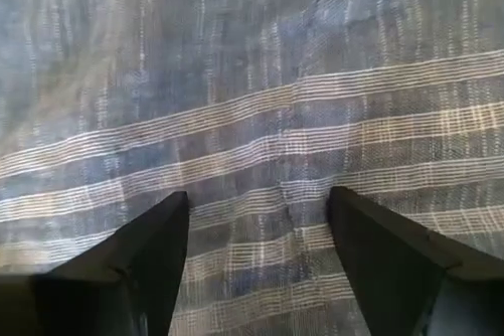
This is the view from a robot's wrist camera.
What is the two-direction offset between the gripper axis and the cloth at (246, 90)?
0.5 cm left / 3.8 cm up
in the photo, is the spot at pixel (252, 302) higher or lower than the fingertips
Lower
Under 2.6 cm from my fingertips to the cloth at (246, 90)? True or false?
False
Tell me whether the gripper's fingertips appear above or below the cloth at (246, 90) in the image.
Below
